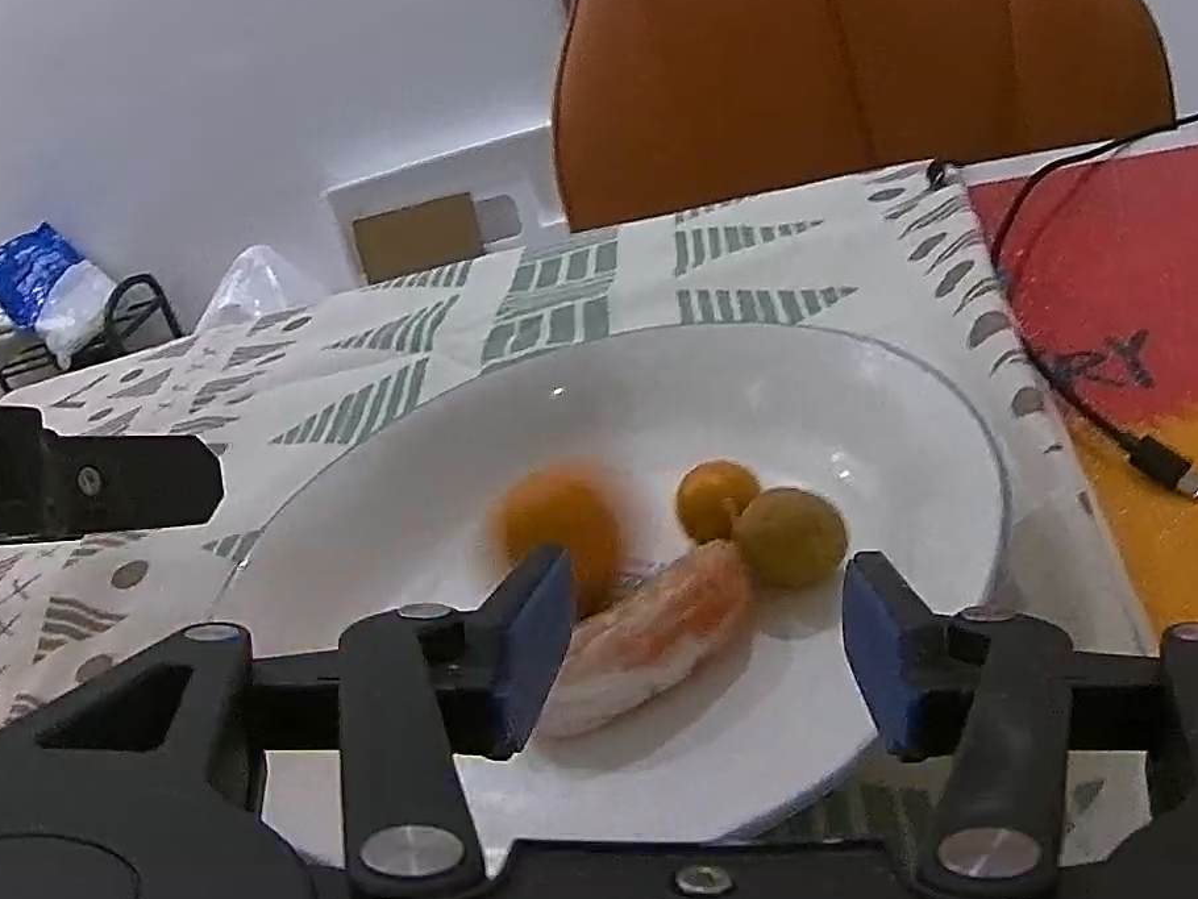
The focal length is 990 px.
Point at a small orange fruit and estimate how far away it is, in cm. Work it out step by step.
Pixel: (723, 488)
Opposite edges: (688, 534), (736, 463)
Size in pixels = sqrt((736 - 688)^2 + (534 - 463)^2) = 86 px
True size ≈ 2.3 cm
Depth = focal length * true size / size in pixels = 990 * 2.3 / 86 = 26.5 cm
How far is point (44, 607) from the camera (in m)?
0.315
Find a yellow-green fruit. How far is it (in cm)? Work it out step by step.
Pixel: (789, 536)
Opposite edges: (769, 490), (816, 583)
Size in pixels = sqrt((816 - 769)^2 + (583 - 490)^2) = 104 px
True size ≈ 2.6 cm
Depth = focal length * true size / size in pixels = 990 * 2.6 / 104 = 24.8 cm
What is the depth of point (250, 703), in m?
0.080
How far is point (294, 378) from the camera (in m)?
0.454
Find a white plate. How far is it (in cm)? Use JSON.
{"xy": [847, 417], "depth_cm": 27.2}
